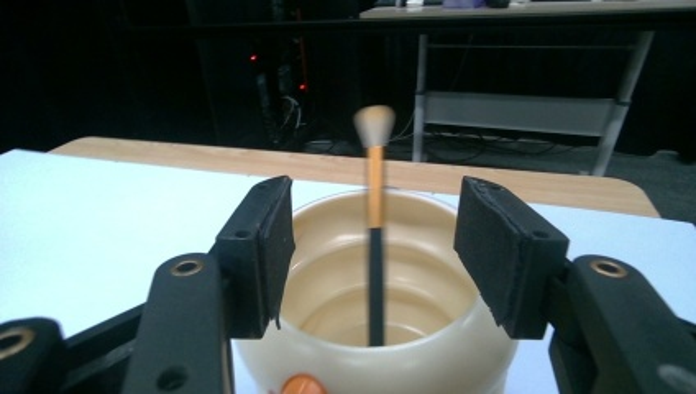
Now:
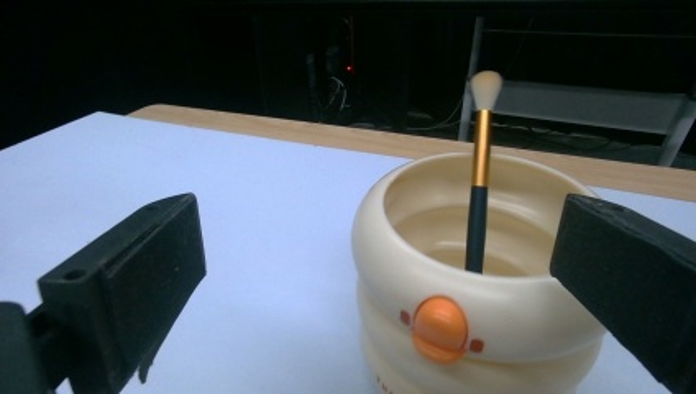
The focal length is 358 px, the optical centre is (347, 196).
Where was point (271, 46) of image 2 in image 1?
[219, 69]
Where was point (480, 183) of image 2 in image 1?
[376, 224]
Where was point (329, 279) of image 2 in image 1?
hidden
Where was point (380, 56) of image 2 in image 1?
[331, 74]
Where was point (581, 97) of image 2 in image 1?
[523, 105]
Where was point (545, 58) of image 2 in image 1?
[487, 70]
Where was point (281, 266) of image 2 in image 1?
hidden
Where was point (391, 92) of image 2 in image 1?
[345, 109]
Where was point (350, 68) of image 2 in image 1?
[303, 86]
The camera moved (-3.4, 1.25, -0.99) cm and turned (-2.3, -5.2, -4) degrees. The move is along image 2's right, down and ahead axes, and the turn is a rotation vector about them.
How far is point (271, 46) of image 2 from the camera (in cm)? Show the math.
In image 1: (219, 69)
Lens distortion: small
Without the rotation = (219, 69) rotated by (2.3, 5.2, 4) degrees = (262, 49)
Parallax in x = 262 - 271 = -9 px, too small to triangulate
Estimated depth ≈ 139.5 cm
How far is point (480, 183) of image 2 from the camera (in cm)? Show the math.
In image 1: (376, 224)
Lens distortion: small
Without the rotation = (376, 224) rotated by (2.3, 5.2, 4) degrees = (407, 213)
Parallax in x = 407 - 480 = -73 px
Pixels from centre = 407 - 347 = 60 px
Depth = (focal length · move right - pixels from centre · move ahead) / parallax = (358 · (-3.4) - 60 · (-0.99)) / (-73) = (-1217.2 - (-59.4)) / (-73) = -1157.8 / (-73) = 15.9 cm
